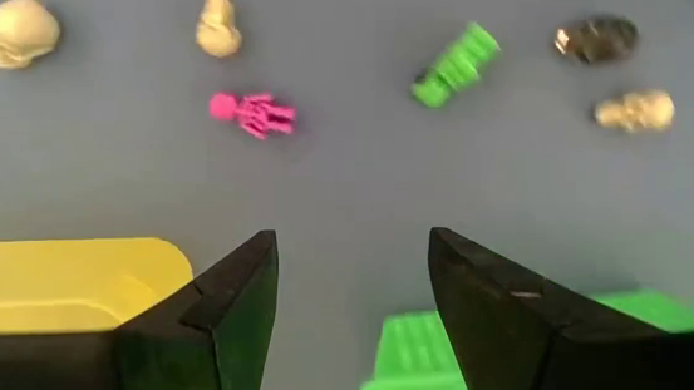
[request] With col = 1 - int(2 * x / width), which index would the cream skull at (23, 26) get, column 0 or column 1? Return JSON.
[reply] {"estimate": "column 1"}
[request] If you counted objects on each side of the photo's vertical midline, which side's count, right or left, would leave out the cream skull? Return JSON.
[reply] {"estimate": "right"}
